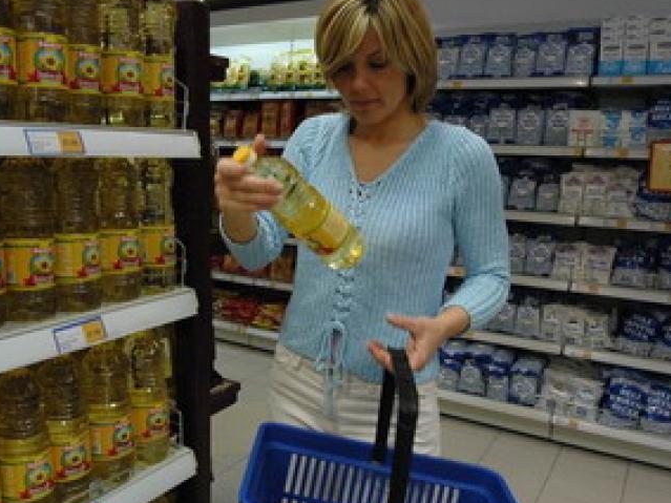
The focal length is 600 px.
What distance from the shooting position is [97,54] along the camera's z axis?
3.96 ft

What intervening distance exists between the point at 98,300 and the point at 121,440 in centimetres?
33

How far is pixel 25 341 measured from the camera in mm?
1039

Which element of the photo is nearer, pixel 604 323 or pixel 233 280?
pixel 604 323

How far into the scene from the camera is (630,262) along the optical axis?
339 centimetres

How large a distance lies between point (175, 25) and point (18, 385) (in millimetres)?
925

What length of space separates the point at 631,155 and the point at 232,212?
2.80 m

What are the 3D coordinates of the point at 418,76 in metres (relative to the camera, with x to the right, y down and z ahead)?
(0.16, -0.35, 1.22)

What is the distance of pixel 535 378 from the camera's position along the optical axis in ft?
11.6

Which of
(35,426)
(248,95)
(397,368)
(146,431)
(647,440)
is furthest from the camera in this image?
(248,95)

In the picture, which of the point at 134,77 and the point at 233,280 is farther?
the point at 233,280

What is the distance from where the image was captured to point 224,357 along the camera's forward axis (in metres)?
4.55

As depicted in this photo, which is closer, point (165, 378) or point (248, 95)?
point (165, 378)

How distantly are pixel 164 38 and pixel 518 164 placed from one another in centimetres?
276

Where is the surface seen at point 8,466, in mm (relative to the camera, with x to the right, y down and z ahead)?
(-639, 422, 1115)

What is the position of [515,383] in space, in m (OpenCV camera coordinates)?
(1.03, 0.77, 3.55)

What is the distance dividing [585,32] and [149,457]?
10.4 ft

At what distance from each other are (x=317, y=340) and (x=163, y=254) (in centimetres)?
46

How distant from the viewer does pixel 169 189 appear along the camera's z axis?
151cm

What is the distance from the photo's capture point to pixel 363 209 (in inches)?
49.0

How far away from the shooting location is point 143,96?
1338mm

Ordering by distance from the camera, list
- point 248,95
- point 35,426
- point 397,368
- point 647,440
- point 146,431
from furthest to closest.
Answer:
point 248,95 > point 647,440 > point 146,431 > point 35,426 > point 397,368

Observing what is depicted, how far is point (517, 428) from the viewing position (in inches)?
141
